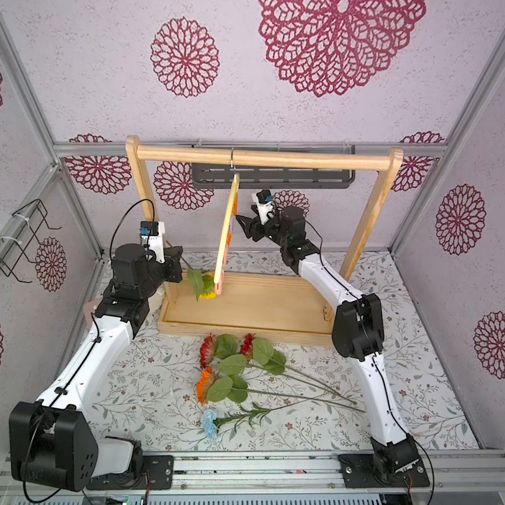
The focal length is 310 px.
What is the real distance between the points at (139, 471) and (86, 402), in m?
0.35
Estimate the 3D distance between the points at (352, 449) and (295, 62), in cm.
98.8
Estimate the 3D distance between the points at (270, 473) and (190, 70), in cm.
103.1
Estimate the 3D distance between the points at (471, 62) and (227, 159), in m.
0.71
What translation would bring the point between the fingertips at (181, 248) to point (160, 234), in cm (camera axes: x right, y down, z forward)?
-2.8, -2.1, -10.6
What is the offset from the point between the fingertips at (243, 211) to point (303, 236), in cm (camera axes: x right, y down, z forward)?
15.4, 9.8, -13.6
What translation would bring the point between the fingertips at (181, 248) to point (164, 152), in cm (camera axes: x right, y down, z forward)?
-0.8, -17.9, -16.2
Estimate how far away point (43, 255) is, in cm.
93.5
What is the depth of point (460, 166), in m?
0.94
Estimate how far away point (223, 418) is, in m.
0.83
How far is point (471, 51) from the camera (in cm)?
77.3
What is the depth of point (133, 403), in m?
0.86
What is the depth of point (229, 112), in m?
0.88
